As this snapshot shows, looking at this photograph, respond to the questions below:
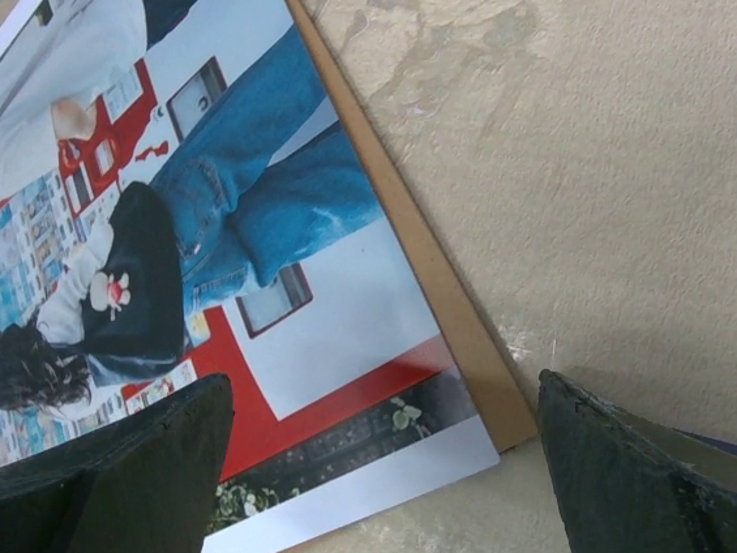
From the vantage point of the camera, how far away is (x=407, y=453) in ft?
0.56

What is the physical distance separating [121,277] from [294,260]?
92 mm

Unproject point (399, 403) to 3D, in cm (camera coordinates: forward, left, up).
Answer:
(17.2, -1.0, -3.9)

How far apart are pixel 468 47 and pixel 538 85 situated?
2.6cm

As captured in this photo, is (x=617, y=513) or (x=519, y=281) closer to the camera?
(x=617, y=513)

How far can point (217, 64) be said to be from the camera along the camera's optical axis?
22.0cm

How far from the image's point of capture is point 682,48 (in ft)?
0.45

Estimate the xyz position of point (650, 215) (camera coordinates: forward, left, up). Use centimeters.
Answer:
(13.9, -7.1, 1.5)

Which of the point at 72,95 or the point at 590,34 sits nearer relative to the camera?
the point at 590,34

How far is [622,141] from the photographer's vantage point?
14.4 cm

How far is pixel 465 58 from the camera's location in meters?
0.17

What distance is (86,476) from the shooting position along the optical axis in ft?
0.26

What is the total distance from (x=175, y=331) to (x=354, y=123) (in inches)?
4.22

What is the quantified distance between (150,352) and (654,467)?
0.20 meters

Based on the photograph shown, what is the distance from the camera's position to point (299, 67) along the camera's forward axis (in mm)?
199

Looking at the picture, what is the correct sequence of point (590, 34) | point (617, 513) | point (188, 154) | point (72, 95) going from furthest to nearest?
point (72, 95), point (188, 154), point (590, 34), point (617, 513)

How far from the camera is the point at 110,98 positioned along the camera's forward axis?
253 millimetres

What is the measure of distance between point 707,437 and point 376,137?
12.6 cm

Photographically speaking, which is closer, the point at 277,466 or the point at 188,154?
the point at 277,466

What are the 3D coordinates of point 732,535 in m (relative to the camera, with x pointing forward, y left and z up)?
(0.063, -0.042, -0.030)

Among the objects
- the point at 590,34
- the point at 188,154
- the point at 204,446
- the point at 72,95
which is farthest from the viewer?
the point at 72,95

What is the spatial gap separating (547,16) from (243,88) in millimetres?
111

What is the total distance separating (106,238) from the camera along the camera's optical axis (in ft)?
0.82
